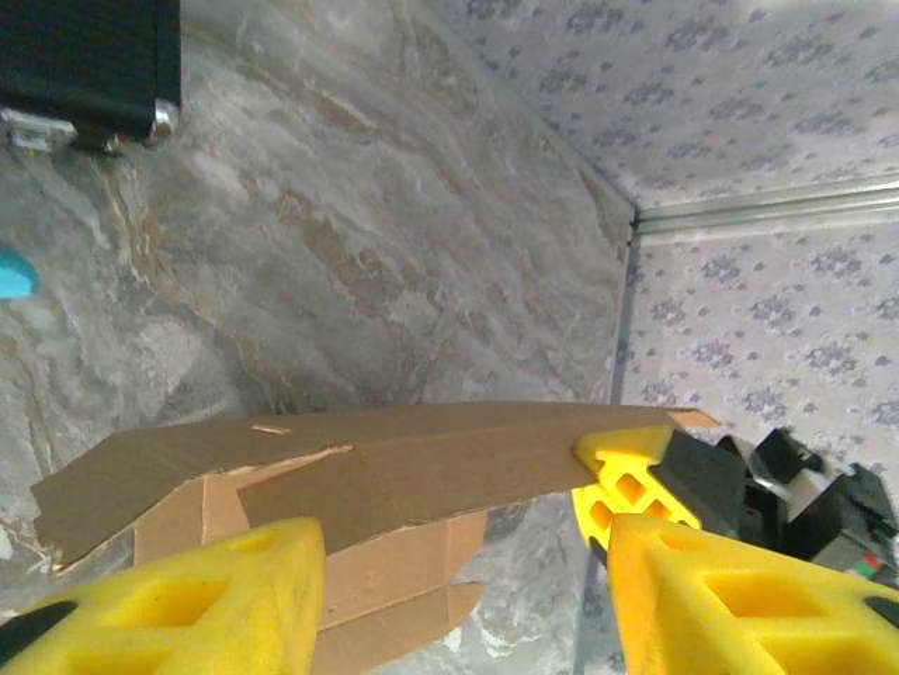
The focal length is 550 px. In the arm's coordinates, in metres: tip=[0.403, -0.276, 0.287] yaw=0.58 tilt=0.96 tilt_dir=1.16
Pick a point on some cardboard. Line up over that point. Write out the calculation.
Cardboard: at (401, 484)
Going straight down, the gripper lands at: (189, 462)
Error right in the image: about 0.048 m
Error up in the image: about -0.009 m
Image right, in the arm's axes = (cos(yaw), sin(yaw)) = (cos(0.58), sin(0.58)) = (0.836, 0.548)
Image up, in the arm's axes = (-sin(yaw), cos(yaw)) = (-0.548, 0.836)
Move = error right * image right + error up * image up = 0.048 * (0.836, 0.548) + (-0.009) * (-0.548, 0.836) = (0.045, 0.019) m
New position = tip + move = (0.403, -0.276) + (0.045, 0.019) = (0.448, -0.257) m
Length of the move = sqrt(0.045^2 + 0.019^2) = 0.049 m
Lined up already (within 0.02 m)? 0.049 >= 0.02, so no
